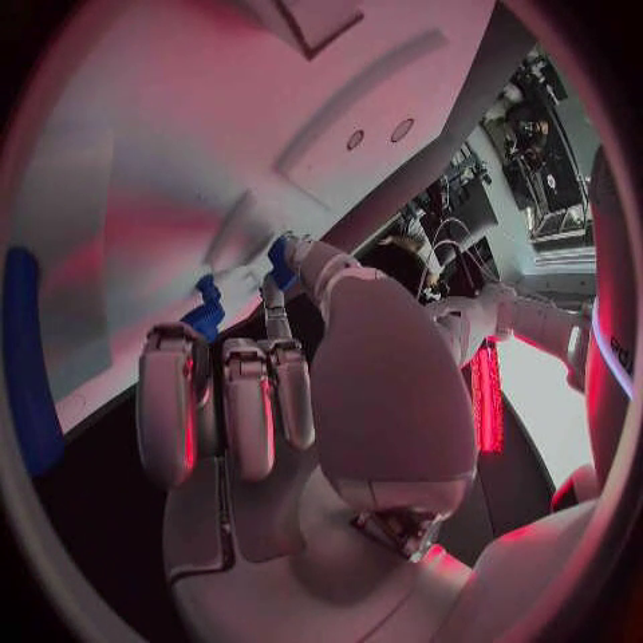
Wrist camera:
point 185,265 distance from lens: 9 cm
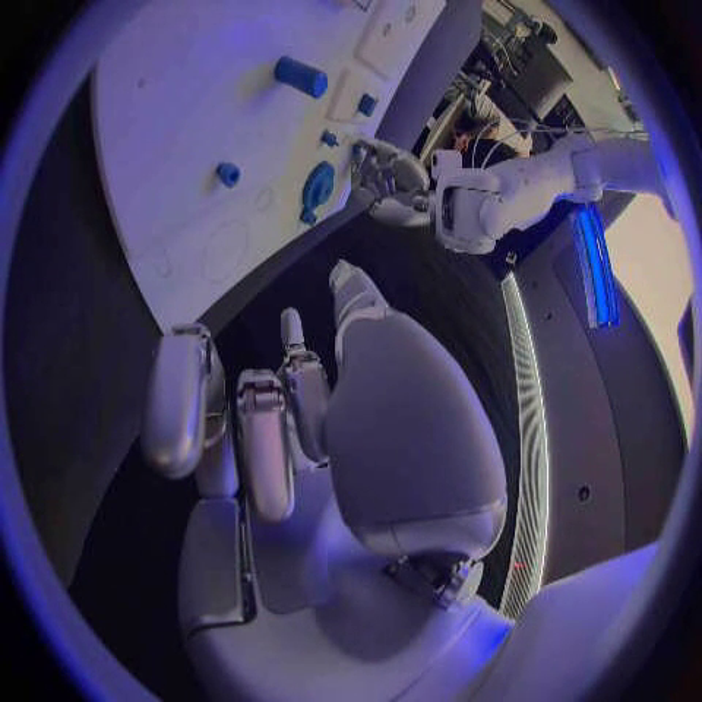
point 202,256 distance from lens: 15 cm
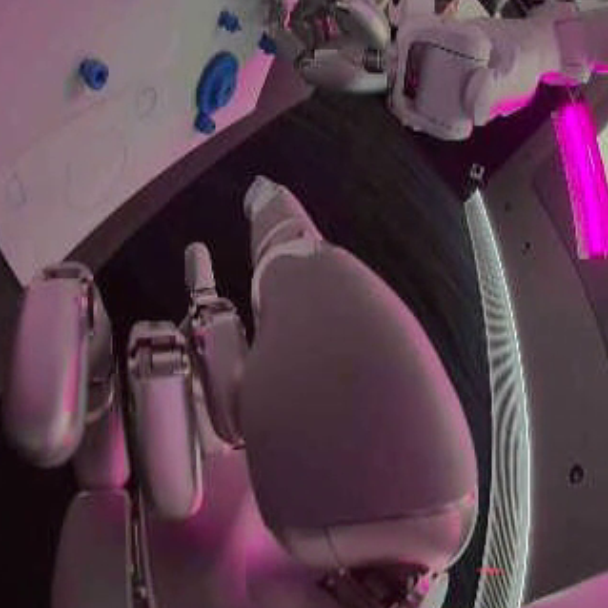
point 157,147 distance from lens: 22 cm
